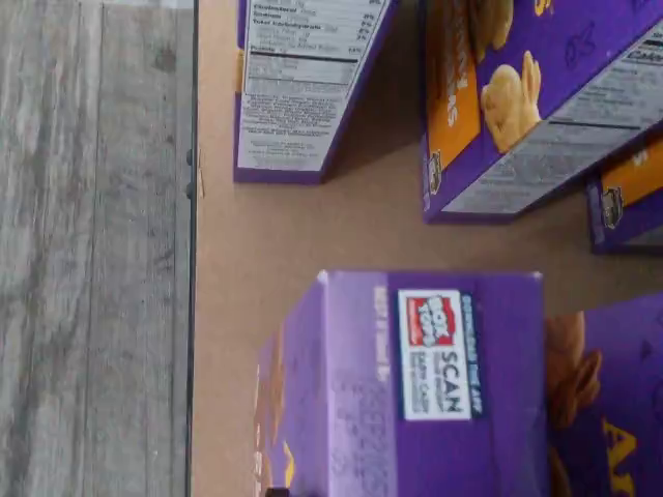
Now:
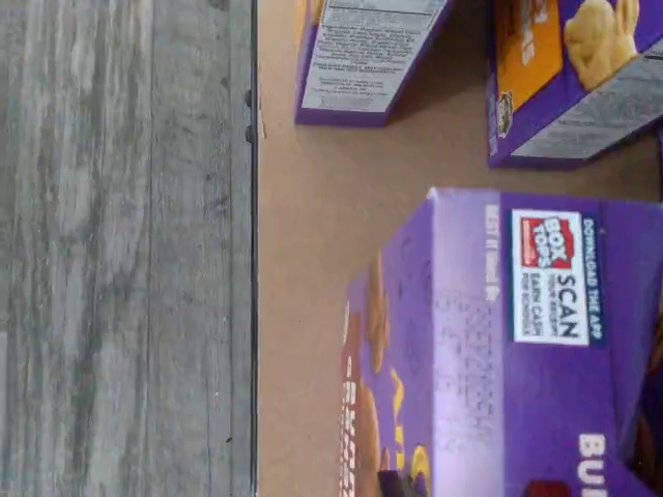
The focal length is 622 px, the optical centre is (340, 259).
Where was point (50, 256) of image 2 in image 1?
out of view
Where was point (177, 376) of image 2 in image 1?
[116, 436]
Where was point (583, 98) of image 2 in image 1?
[499, 160]
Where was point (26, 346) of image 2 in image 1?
out of view
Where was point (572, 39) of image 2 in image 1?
[487, 105]
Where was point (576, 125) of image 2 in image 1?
[498, 184]
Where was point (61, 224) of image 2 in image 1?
[1, 283]
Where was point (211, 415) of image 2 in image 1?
[151, 476]
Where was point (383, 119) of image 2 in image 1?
[320, 177]
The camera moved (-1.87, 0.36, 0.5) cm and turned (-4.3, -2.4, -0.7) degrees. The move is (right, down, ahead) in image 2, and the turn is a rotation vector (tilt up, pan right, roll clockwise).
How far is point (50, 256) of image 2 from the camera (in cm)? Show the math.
In image 1: out of view, so can't triangulate
Depth ≈ 36.3 cm
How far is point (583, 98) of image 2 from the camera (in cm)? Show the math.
In image 1: (499, 160)
Lens distortion: small
Without the rotation = (499, 160) rotated by (4.3, 2.4, 0.7) degrees = (531, 112)
Disparity in x = 531 - 583 = -52 px
Pixels from centre = 531 - 340 = 191 px
Depth = (focal length × move right - pixels from centre × move ahead) / disparity = (622 × (-1.87) - 191 × 0.5) / (-52) = (-1163.14 - 95.5) / (-52) = -1258.64 / (-52) = 24.2 cm
